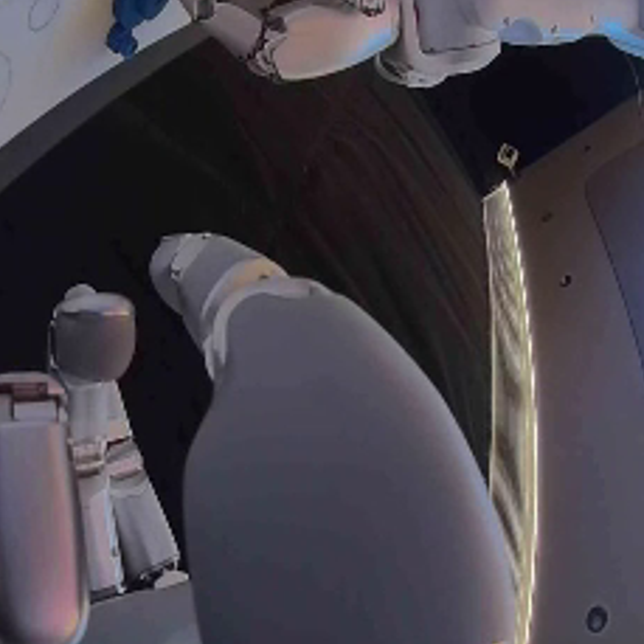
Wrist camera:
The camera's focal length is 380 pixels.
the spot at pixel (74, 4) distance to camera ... 7 inches
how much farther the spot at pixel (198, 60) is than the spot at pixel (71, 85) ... 11 inches
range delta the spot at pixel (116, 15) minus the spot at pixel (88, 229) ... -4 inches
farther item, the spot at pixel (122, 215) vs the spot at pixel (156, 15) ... the spot at pixel (122, 215)
